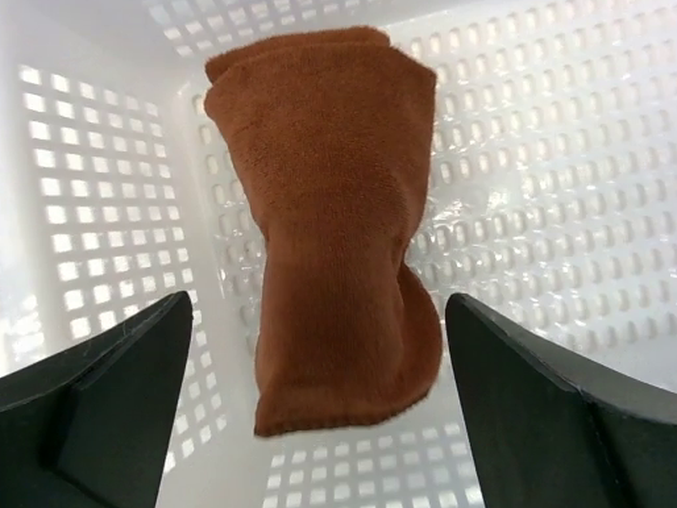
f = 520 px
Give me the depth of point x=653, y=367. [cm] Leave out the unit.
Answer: 24.9
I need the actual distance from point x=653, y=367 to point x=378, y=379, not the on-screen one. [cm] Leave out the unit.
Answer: 15.5
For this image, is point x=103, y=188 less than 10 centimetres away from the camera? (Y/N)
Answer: N
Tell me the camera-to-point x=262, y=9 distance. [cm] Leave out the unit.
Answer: 22.9
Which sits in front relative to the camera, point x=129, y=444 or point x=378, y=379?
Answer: point x=129, y=444
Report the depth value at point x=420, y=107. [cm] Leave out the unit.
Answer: 20.1
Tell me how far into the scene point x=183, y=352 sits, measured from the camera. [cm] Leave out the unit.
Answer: 14.0
